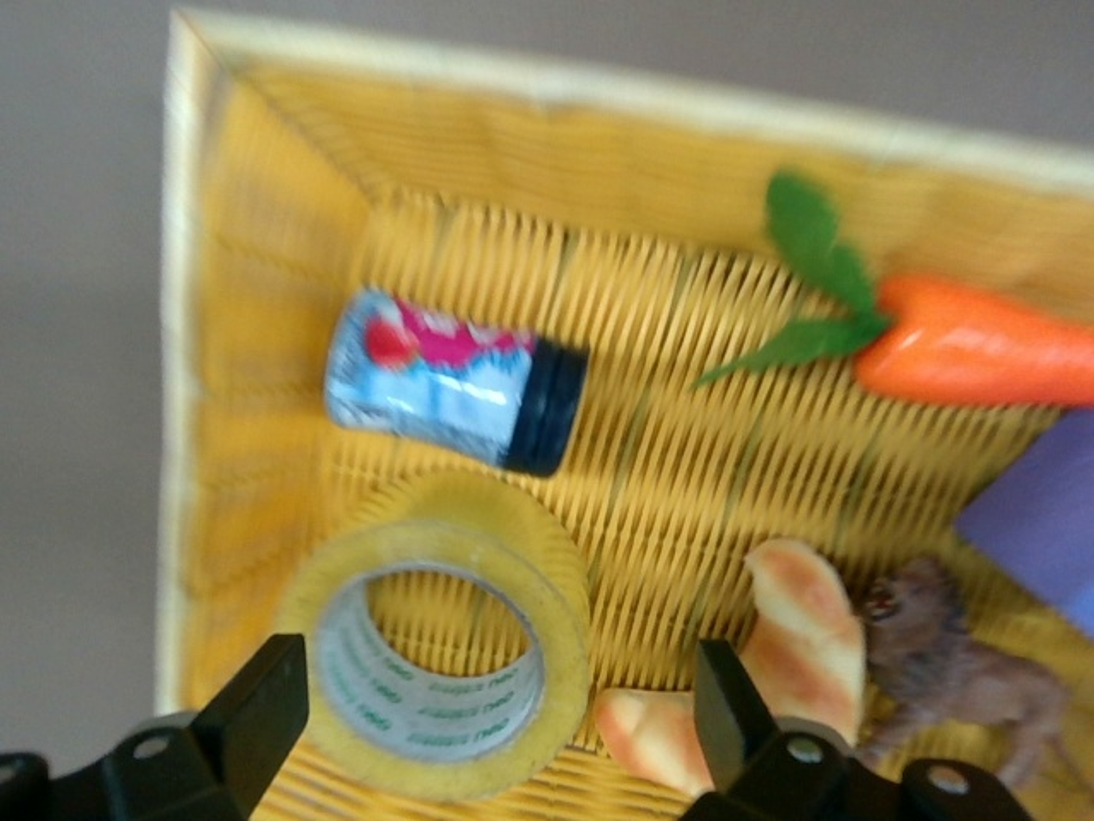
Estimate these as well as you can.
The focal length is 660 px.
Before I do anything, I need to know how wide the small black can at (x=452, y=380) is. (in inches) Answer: 1.6
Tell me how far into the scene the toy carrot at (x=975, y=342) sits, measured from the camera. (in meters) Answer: 0.207
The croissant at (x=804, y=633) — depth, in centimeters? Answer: 23.8
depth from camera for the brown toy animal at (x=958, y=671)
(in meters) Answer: 0.237
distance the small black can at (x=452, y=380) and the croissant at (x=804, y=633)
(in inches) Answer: 6.1
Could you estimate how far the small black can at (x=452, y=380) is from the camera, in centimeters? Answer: 20.6
